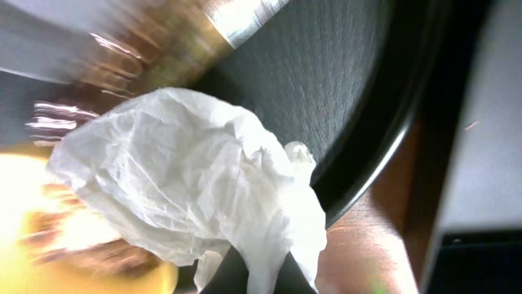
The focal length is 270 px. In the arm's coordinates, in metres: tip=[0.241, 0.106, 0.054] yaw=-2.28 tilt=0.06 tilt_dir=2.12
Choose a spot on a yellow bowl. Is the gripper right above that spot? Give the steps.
Yellow bowl: pixel (28, 278)
Going straight down, the gripper lands at: (261, 154)
Offset right in the image: about -0.139 m
Offset up in the image: about -0.071 m
Image right, in the arm's axes = (cos(yaw), sin(yaw)) = (cos(-2.28), sin(-2.28)) = (-0.651, -0.759)
Image up, in the arm's axes = (-sin(yaw), cos(yaw)) = (0.759, -0.651)
Move = offset right * image right + offset up * image up = -0.139 * (-0.651, -0.759) + (-0.071) * (0.759, -0.651) = (0.037, 0.152) m
Target = tip + move = (0.241, 0.106) + (0.037, 0.152) = (0.278, 0.258) m
Length of the move = sqrt(0.037^2 + 0.152^2) = 0.156 m
Lined up (within 0.02 m)? 0.156 >= 0.02, so no
